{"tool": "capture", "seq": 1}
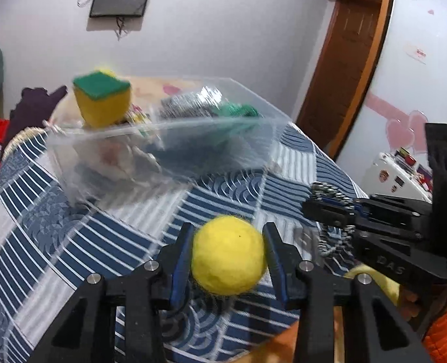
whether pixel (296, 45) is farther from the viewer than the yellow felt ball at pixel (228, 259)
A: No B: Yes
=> B
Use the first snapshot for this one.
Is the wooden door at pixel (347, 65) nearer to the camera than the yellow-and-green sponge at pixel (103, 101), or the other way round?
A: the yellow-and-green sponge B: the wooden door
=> A
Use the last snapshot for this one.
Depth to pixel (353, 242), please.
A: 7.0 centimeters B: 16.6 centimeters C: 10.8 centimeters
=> C
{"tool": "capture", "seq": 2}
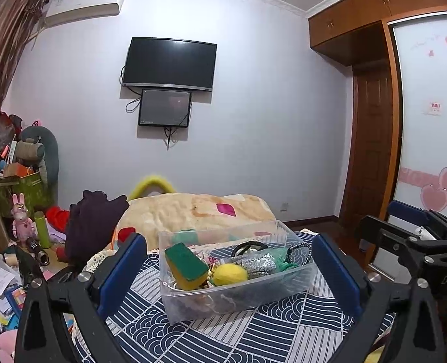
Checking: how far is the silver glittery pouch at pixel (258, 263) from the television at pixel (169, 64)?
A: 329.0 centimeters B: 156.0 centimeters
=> B
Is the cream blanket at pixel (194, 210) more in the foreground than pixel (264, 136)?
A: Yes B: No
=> A
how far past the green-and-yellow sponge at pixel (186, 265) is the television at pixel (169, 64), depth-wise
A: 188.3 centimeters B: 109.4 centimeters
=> B
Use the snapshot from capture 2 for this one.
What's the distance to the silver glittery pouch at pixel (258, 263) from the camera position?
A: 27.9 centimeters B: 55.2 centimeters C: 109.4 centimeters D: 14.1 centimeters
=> A
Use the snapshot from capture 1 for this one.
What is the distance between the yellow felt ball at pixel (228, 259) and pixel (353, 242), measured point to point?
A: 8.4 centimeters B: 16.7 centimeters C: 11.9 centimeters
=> A
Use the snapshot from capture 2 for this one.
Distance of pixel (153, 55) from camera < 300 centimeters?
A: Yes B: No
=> A
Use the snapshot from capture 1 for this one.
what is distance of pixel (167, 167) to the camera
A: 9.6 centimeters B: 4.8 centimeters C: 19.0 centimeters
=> C
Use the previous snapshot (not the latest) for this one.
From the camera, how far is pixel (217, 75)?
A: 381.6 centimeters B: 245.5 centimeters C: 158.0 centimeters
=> C
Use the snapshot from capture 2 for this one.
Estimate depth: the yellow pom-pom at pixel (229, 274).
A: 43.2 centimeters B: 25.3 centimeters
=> B
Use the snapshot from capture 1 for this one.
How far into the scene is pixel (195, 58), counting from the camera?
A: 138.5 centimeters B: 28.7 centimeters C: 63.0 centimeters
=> A
